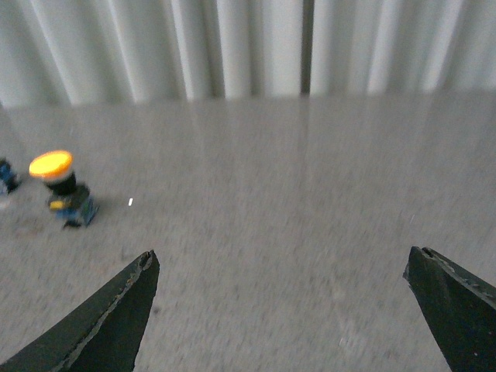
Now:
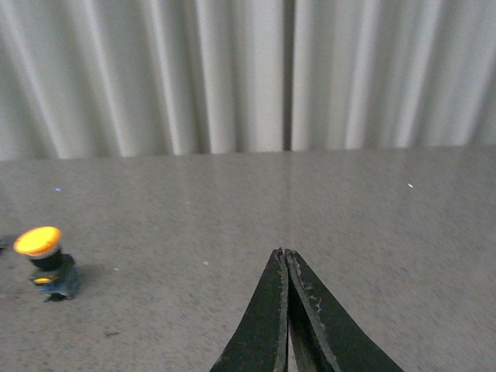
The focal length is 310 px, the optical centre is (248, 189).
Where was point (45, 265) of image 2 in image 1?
[58, 188]
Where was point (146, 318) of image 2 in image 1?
[161, 244]
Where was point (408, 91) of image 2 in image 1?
[441, 26]
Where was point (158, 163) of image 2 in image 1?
[171, 107]
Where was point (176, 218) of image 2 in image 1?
[190, 156]
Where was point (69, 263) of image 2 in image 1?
[83, 192]
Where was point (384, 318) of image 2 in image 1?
[408, 246]
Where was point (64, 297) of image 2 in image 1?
[80, 225]
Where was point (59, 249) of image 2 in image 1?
[73, 174]
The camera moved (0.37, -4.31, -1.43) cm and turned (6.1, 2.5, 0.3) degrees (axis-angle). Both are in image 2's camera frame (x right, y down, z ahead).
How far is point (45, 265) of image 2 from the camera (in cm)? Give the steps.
Match in image 1: (58, 188)
Lens distortion: small
Corrected for the turn = (58, 188) rotated by (-6.1, -2.5, -0.3) degrees = (38, 223)
Parallax in y = 223 - 265 = -42 px
Pixels from centre = 223 - 189 = 34 px
Depth = (focal length * move down - pixels from centre * move ahead) / parallax = (310 * (-4.31) - 34 * (-1.43)) / (-42) = (-1336.1 - (-48.62)) / (-42) = -1287.48 / (-42) = 30.7 cm
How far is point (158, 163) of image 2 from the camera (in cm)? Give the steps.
Match in image 1: (171, 107)
Lens distortion: small
Corrected for the turn = (171, 107) rotated by (-6.1, -2.5, -0.3) degrees = (158, 141)
Parallax in y = 141 - 163 = -22 px
Pixels from centre = 141 - 189 = -48 px
Depth = (focal length * move down - pixels from centre * move ahead) / parallax = (310 * (-4.31) - (-48) * (-1.43)) / (-22) = (-1336.1 - 68.64) / (-22) = -1404.74 / (-22) = 63.9 cm
